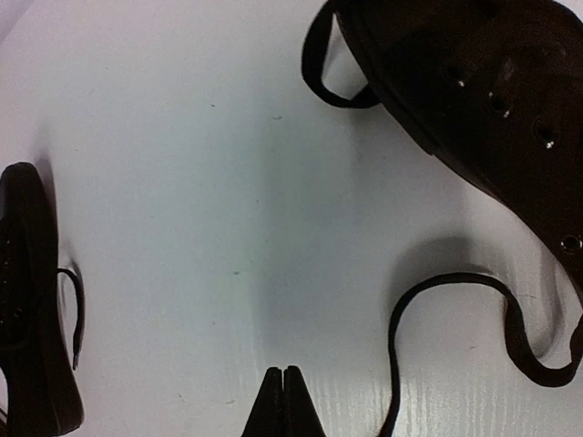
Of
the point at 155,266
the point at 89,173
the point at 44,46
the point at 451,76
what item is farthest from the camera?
the point at 44,46

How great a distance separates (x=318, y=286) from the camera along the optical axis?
13.6 centimetres

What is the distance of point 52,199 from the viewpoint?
224mm

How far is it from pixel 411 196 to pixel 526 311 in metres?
0.073

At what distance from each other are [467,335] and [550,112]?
0.302 feet

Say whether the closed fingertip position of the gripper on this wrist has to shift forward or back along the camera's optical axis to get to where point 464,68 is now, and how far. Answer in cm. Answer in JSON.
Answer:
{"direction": "back", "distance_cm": 1.7}

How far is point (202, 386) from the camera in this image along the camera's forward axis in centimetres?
15.7

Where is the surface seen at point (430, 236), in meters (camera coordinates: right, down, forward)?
(0.060, 0.007, 0.119)

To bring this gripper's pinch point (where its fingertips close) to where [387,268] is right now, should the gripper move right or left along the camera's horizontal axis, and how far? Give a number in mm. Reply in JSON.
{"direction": "right", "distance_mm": 40}

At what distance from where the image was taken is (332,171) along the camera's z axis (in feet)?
0.447

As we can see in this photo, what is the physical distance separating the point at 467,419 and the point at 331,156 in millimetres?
138

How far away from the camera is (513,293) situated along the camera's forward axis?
0.104 meters

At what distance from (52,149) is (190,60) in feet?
0.558

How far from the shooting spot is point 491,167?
85 millimetres

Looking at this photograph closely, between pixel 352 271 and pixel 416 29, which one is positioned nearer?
pixel 416 29

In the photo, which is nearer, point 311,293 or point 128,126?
point 311,293

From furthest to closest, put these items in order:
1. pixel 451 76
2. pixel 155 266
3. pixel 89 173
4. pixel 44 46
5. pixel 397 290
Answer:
pixel 44 46 > pixel 89 173 > pixel 155 266 > pixel 397 290 > pixel 451 76

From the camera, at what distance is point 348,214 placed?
5.22 inches

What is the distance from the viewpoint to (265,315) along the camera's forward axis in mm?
144

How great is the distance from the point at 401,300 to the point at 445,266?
2.3 centimetres

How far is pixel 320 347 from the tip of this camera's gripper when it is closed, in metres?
0.043

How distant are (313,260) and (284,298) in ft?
0.074

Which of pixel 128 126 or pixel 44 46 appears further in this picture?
pixel 44 46

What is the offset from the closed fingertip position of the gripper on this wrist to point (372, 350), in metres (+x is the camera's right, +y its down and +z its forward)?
(0.036, 0.006, 0.031)

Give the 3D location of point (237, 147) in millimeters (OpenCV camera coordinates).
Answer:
(-24, -36, 154)

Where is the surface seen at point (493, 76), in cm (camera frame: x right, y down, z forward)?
(6.1, -4.2, 7.2)

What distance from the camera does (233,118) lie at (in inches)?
6.15
